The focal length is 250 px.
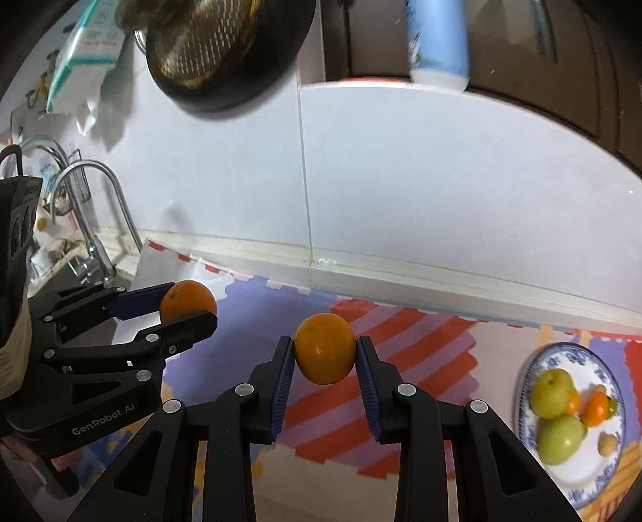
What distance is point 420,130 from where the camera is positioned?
176mm

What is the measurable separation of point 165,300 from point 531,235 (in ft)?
1.054

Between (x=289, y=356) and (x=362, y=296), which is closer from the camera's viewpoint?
(x=289, y=356)

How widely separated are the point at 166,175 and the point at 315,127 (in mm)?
250

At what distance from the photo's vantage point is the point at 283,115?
0.205m

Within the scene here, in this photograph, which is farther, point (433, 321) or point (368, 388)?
point (433, 321)

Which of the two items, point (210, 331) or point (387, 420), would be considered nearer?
point (387, 420)

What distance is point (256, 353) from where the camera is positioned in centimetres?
24.9

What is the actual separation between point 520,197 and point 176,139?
1.348 feet

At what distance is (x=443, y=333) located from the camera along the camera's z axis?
250 mm

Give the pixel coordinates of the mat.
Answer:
[401, 361]

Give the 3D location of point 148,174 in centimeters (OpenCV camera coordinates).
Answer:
(-29.2, -17.0, 30.7)

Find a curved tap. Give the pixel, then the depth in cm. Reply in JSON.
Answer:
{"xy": [123, 201], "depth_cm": 22.6}

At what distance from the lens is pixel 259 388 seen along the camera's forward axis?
0.077 metres

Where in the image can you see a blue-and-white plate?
(534,361)

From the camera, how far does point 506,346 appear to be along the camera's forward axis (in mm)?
219

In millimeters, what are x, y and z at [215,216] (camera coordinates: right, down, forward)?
(-153, -84, 316)

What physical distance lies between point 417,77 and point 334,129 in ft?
0.318

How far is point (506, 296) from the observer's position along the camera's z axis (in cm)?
22.9

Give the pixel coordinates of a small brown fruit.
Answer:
(608, 444)

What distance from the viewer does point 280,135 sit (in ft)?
0.719
